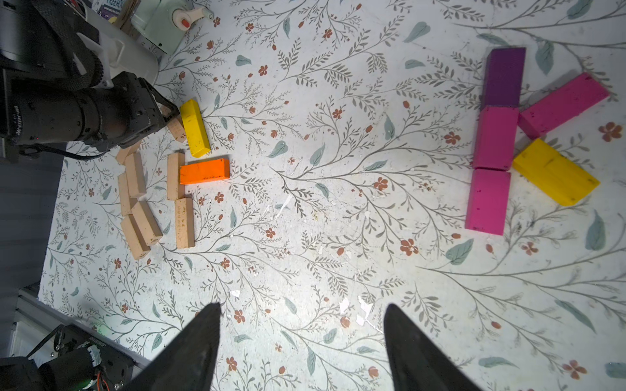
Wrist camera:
Query: Starting a slow downward pan at the top of the picture, which would a viewer see before the other: the purple block at pixel (503,76) or the slanted yellow block at pixel (555,170)? Answer in JSON.
Result: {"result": "the purple block"}
Query: Sorting detections by x ascending, would the slanted yellow block at pixel (555,170) come after or before an object sitting exactly at the image centre? Answer in JSON.
Result: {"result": "after"}
